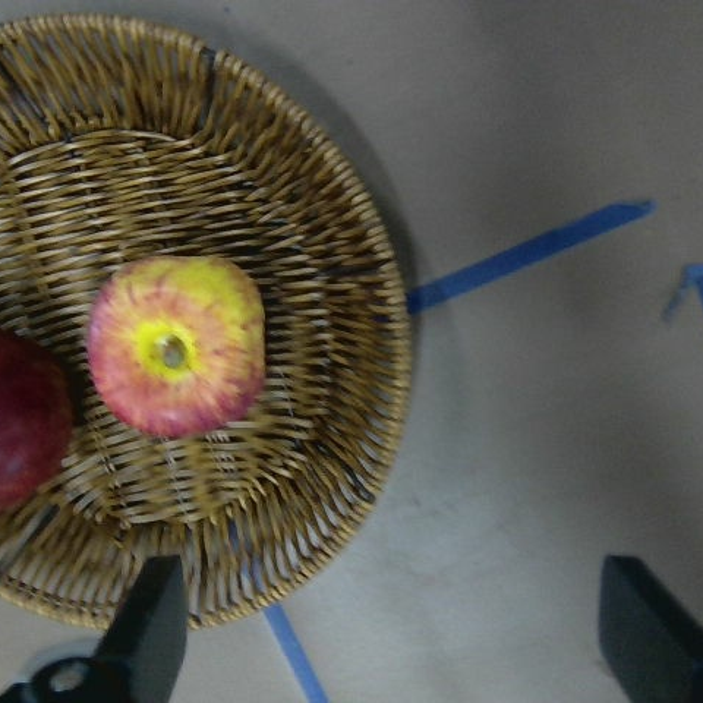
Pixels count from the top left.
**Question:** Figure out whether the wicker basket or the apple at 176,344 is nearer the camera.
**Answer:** The apple.

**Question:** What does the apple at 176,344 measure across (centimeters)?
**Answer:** Approximately 6.2 cm.

